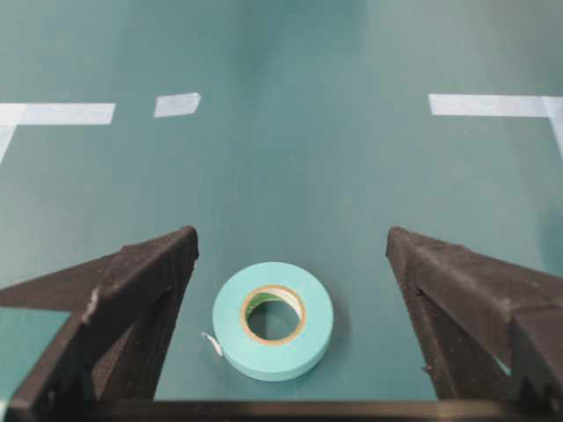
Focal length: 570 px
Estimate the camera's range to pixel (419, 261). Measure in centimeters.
About 13.0 cm
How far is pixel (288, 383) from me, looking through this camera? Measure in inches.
About 9.8 in
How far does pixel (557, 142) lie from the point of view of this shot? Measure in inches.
About 12.9 in
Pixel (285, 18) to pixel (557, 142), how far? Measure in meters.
About 0.197 m
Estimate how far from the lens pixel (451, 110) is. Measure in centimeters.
About 34.4 cm
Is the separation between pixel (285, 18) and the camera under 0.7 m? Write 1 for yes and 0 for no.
1
